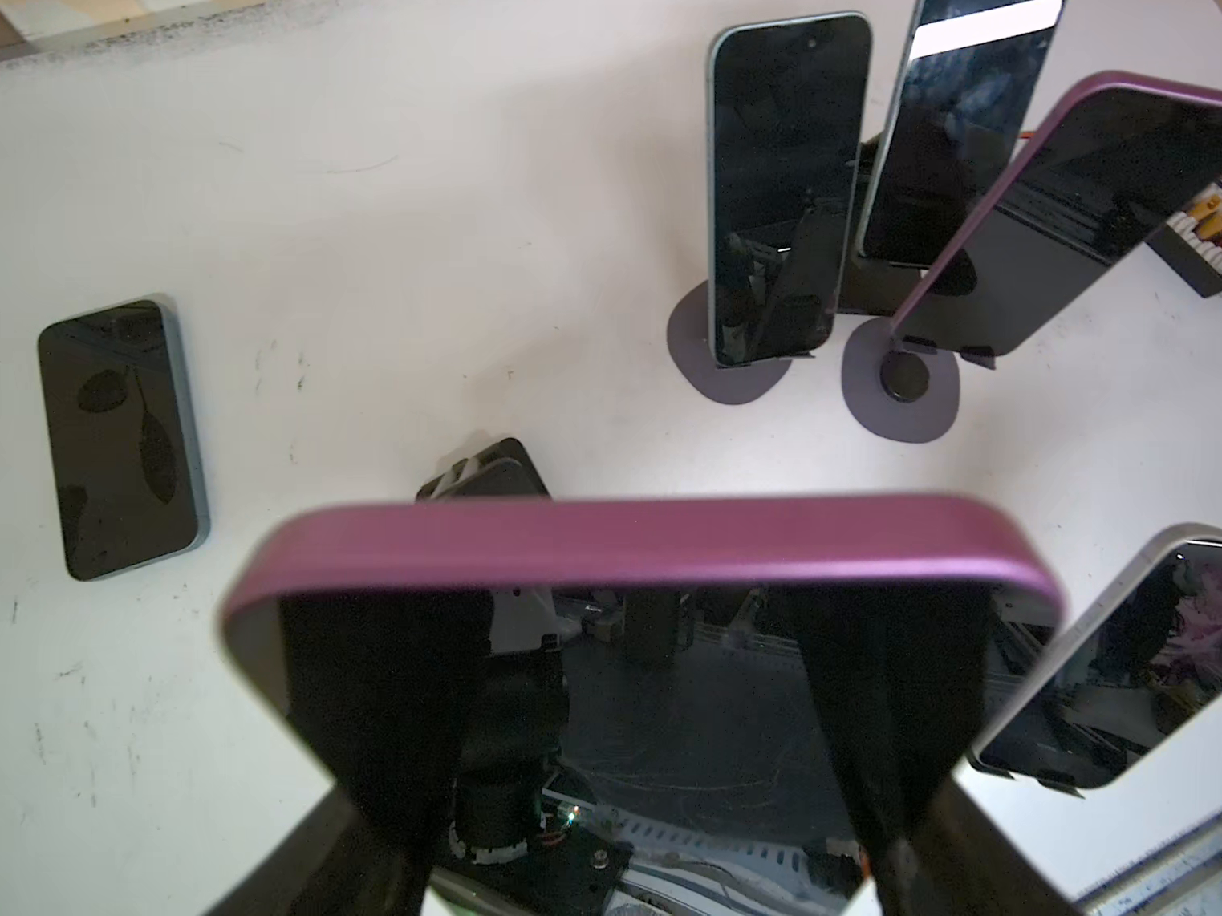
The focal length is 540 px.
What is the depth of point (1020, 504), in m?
0.35
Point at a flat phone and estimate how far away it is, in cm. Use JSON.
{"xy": [122, 437], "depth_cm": 31.2}
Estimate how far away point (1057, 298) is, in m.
0.27
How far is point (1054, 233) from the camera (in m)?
0.23
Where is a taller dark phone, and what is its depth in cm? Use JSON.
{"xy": [960, 104], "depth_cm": 27.8}
